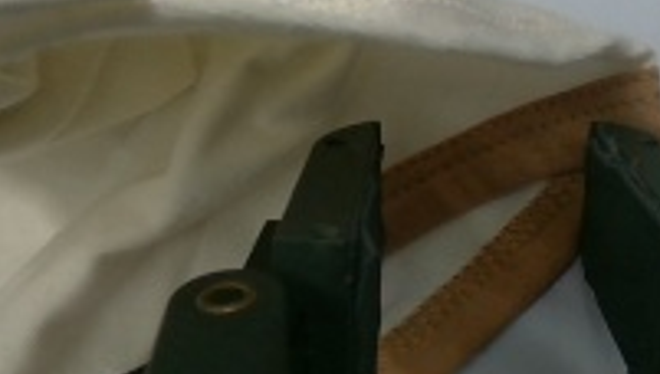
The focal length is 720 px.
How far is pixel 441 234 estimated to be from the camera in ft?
0.320

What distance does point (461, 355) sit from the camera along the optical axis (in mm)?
92

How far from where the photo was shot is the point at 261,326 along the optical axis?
0.216 ft

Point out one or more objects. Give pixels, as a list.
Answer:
- garment (60, 77)

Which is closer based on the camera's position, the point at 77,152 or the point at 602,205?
the point at 602,205

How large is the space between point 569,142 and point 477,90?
0.057 ft

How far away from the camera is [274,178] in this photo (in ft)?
0.369

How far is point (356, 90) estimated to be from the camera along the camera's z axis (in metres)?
0.115

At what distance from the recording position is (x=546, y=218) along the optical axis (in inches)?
3.69

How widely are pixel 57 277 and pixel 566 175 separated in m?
0.073

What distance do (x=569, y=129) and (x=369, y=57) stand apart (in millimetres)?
35

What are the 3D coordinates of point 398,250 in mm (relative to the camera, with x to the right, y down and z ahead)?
(10, 9, 98)

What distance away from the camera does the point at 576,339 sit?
0.329ft

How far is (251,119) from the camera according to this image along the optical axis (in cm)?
11.5

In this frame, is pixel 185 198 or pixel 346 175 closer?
pixel 346 175

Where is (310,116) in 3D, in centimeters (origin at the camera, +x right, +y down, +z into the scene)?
(-0.3, -1.1, 11.4)
